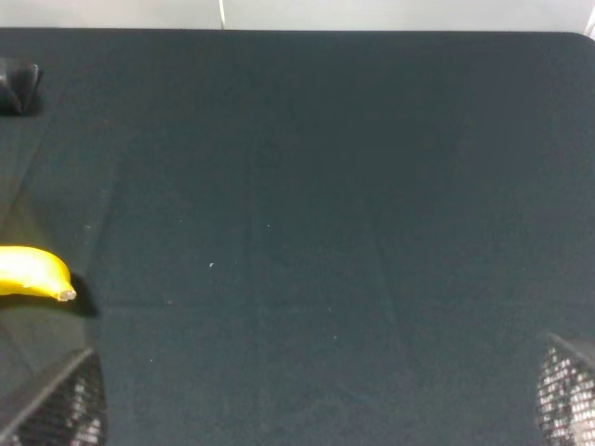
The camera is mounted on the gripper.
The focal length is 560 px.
Input: Quick one: depth of pixel column 6, row 135, in cm? Format: JSON
Output: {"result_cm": 53.5}
Input: Give me the depth of pixel column 238, row 220. (in cm) Format: JSON
Output: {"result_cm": 47.1}
Input: camera to pixel column 105, row 208 distance pls
(in cm) Format: JSON
Output: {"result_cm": 47.8}
Input: hey which is further back, pixel column 131, row 348 or pixel column 341, row 172
Format: JSON
Output: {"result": "pixel column 341, row 172"}
Input: What's the 3D distance pixel column 238, row 220 to pixel column 345, row 247, in cm? Format: JSON
Output: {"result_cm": 9.2}
Input: From this vantage point, how far off is pixel column 276, row 285, in cm? Format: JSON
Output: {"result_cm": 43.0}
Input: Does pixel column 345, row 247 lie beyond 110 cm of the camera? Format: JSON
Output: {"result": false}
